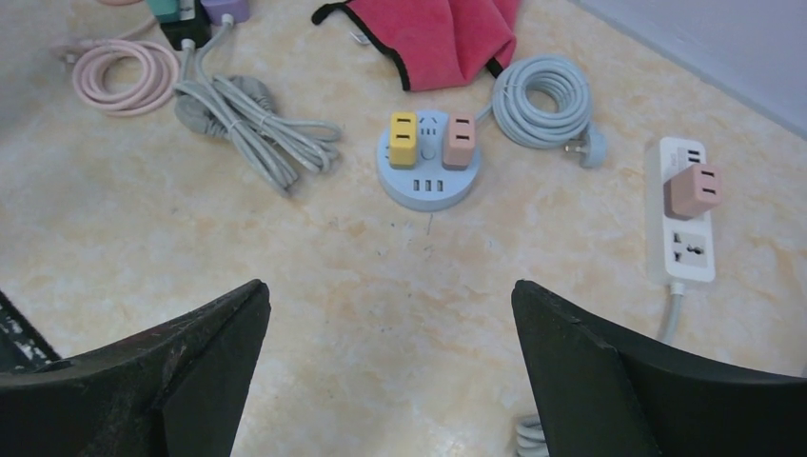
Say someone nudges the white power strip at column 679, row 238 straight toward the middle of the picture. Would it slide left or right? Left
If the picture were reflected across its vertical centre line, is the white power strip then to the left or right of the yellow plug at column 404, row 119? Left
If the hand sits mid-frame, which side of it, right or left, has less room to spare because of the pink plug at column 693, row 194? Right
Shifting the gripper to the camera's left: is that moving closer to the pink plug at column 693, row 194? No
